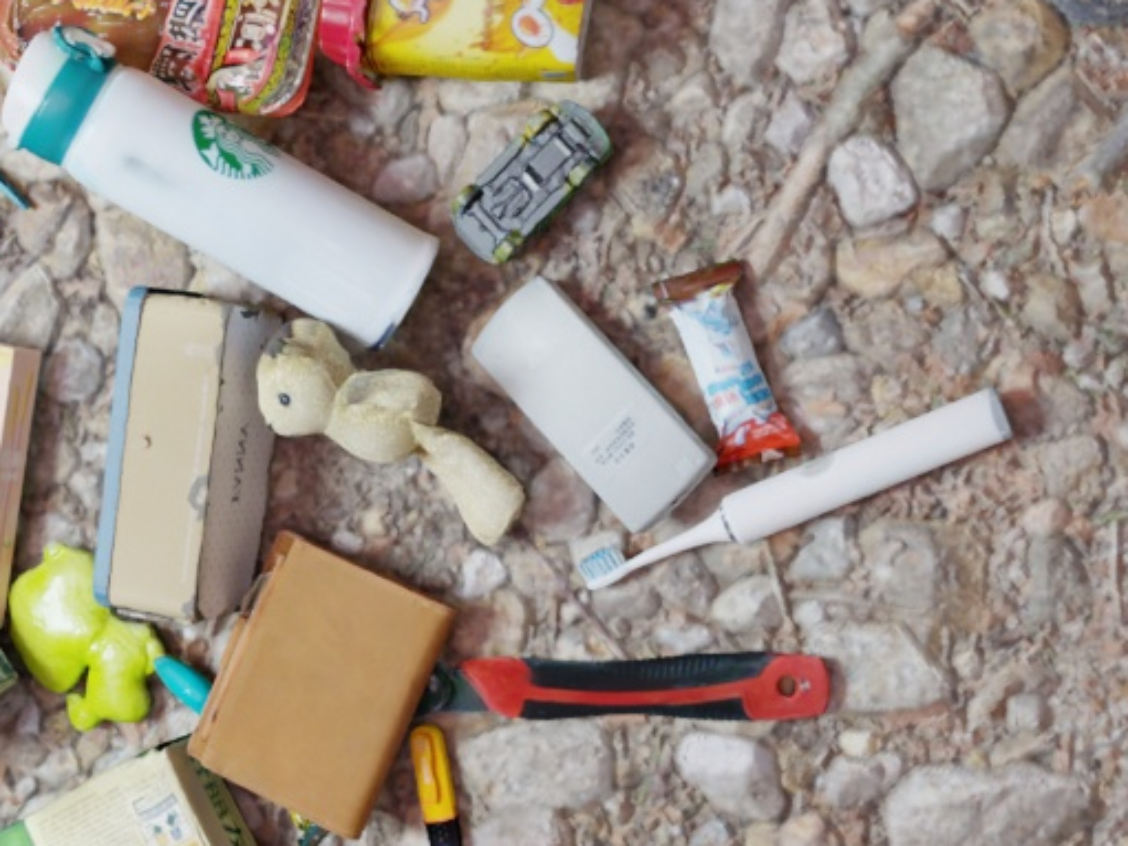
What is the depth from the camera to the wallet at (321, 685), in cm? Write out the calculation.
Edges: (371, 570), (264, 800)
Physical size parallel to the image plane ≈ 13.1 cm
Apparent size = √((371 - 264)² + (800 - 570)²) = 254 px
Focal length ≈ 2030 px
Distance from the camera = focal length × physical size / apparent size = 2030 × 13.1 / 254 = 104.7 cm
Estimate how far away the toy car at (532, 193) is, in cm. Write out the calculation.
Edges: (594, 115), (465, 245)
Physical size parallel to the image plane ≈ 9.2 cm
Apparent size = √((594 - 465)² + (245 - 115)²) = 183 px
Distance from the camera = focal length × physical size / apparent size = 2030 × 9.2 / 183 = 102.1 cm
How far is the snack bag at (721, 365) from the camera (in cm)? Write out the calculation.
Edges: (699, 269), (761, 461)
Physical size parallel to the image plane ≈ 10.0 cm
Apparent size = √((761 - 699)² + (461 - 269)²) = 202 px
Distance from the camera = focal length × physical size / apparent size = 2030 × 10.0 / 202 = 100.5 cm
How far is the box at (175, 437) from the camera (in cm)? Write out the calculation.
Edges: (207, 297), (169, 628)
Physical size parallel to the image plane ≈ 17.4 cm
Apparent size = √((207 - 169)² + (628 - 297)²) = 333 px
Distance from the camera = focal length × physical size / apparent size = 2030 × 17.4 / 333 = 106.1 cm
